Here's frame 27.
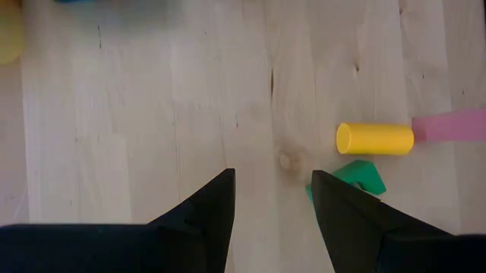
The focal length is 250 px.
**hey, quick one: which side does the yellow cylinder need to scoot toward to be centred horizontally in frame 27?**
left

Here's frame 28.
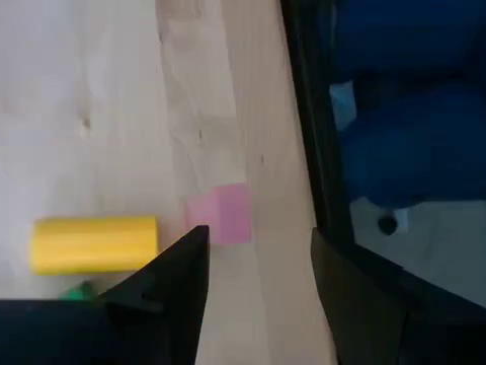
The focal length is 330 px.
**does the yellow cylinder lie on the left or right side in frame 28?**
left

